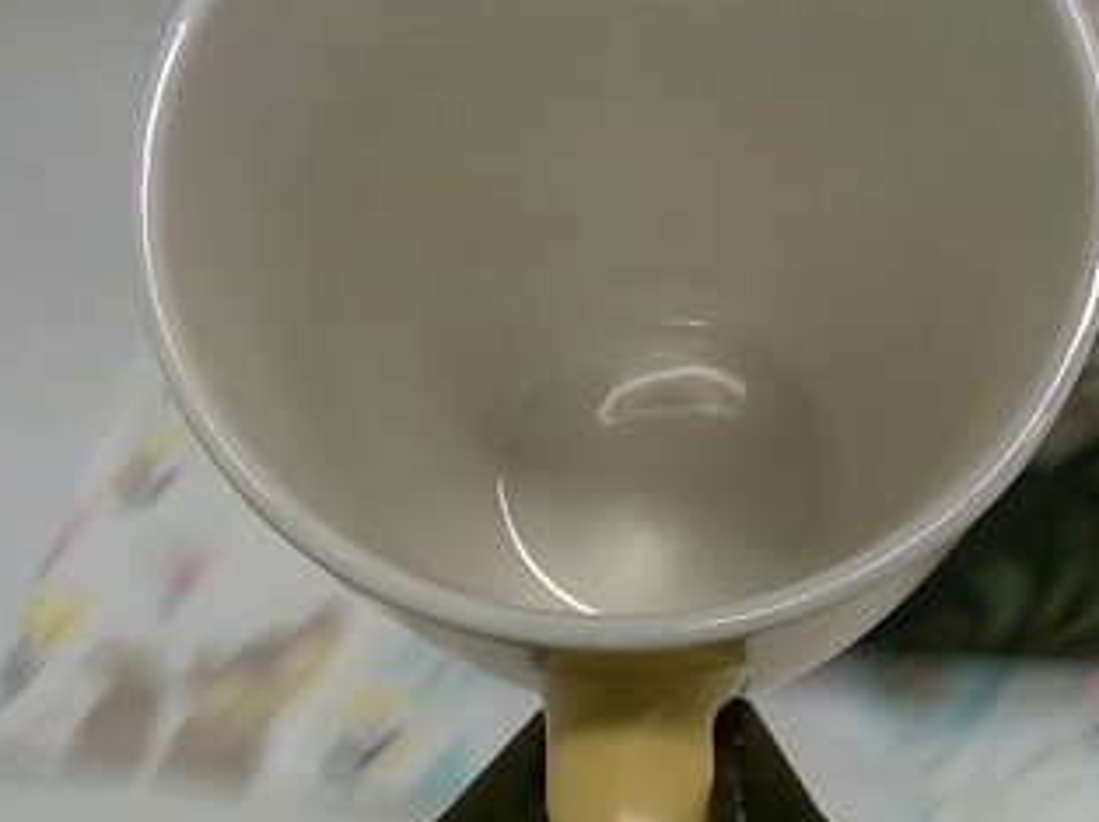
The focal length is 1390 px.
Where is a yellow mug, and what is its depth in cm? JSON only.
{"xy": [631, 173], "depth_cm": 16.9}
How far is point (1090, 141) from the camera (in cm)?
11.7
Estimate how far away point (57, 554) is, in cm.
47.6
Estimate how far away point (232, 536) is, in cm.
46.5
